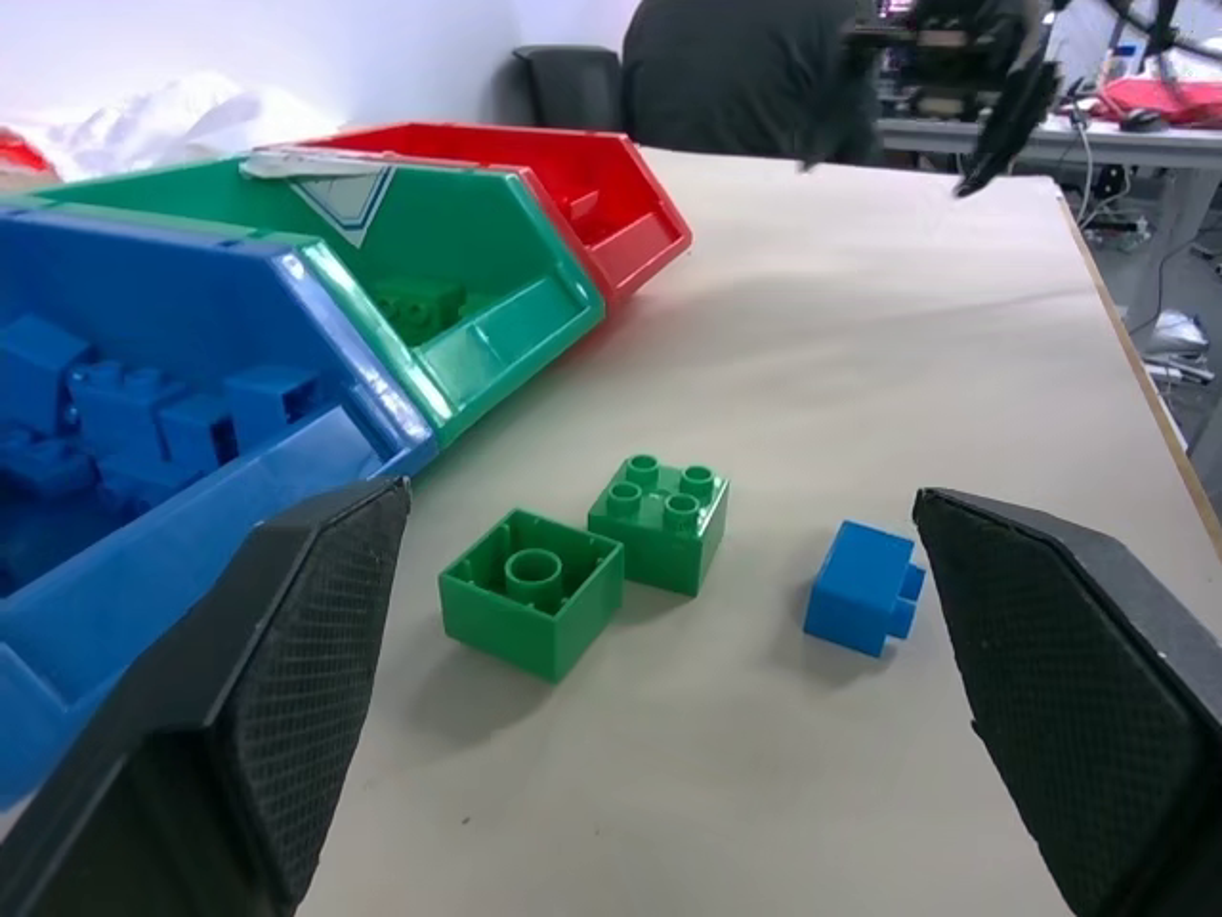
Operator: Claim one: the green blocks sits left of the blue block at column 863, row 587. Claim two: the green blocks sits right of the blue block at column 863, row 587. Which claim is true, the second claim or the first claim?
Robot: The first claim
Operator: If things can only be pushed rightward in the camera's view, which of the blue block at column 863, row 587 or the green blocks should be pushed to widen the gap between them?
Robot: The blue block
